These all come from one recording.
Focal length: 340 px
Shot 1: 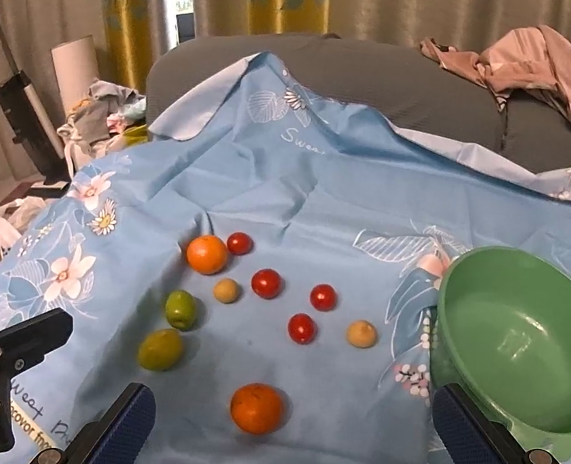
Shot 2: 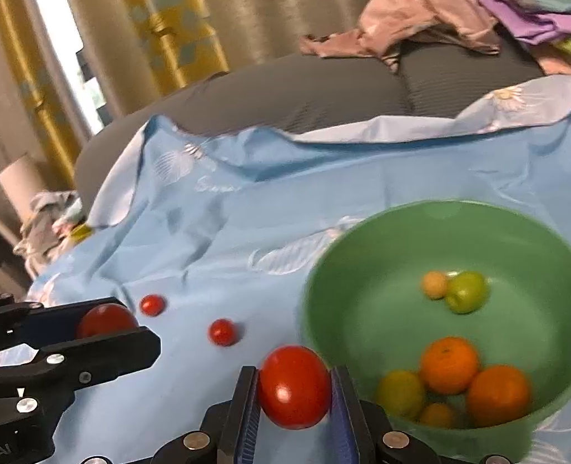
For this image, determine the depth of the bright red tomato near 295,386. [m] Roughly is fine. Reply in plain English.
Around 0.10 m.
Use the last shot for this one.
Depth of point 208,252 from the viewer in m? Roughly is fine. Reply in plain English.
Somewhere near 0.44 m.
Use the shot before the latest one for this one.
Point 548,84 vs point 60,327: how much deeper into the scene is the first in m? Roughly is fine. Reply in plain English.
Something like 0.32 m.
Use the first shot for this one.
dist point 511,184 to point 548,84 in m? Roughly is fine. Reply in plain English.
My estimate is 0.21 m.
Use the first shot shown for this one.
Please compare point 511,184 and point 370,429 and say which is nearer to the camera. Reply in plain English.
The nearer one is point 370,429.
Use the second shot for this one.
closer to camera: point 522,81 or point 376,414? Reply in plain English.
Point 376,414 is the nearer one.
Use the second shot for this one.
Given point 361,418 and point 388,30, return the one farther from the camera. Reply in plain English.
Point 388,30 is the more distant one.
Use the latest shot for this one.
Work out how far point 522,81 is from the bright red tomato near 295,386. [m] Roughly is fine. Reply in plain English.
Approximately 0.64 m.
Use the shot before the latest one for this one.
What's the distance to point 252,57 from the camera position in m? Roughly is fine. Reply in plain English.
The camera is 0.60 m from point 252,57.
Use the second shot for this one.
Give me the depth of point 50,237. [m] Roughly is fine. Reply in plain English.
Roughly 0.73 m.
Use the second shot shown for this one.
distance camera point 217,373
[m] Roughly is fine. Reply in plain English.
Approximately 0.29 m.
